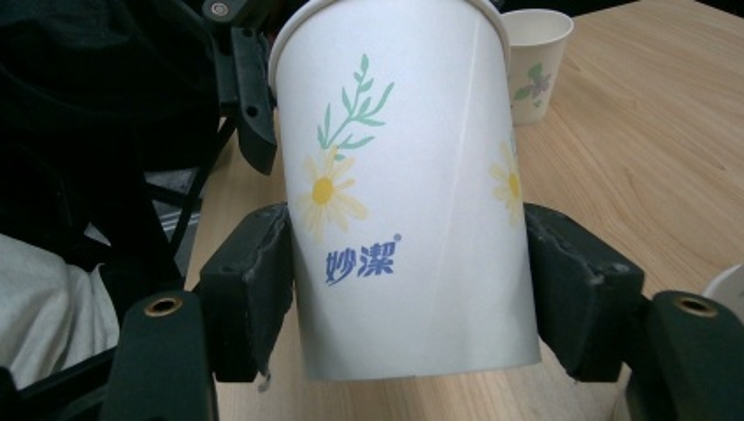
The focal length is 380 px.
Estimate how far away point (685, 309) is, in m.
0.061
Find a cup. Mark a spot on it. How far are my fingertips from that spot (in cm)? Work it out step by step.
Where the fingertips would meet: pixel (401, 239), depth ≈ 11.2 cm
Cup: pixel (407, 188), depth ≈ 7.2 cm
Ahead = object depth - fingertip depth = 7.2 - 11.2 = -4.0 cm
Right of the fingertips ≈ -0.2 cm
Down from the fingertips ≈ -1.3 cm
Straight-line distance = sqrt(ahead^2 + right^2 + down^2) = sqrt((-4.0)^2 + (-0.2)^2 + (-1.3)^2) = 4.2 cm
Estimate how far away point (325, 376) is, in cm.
7.6
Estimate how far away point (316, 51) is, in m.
0.080
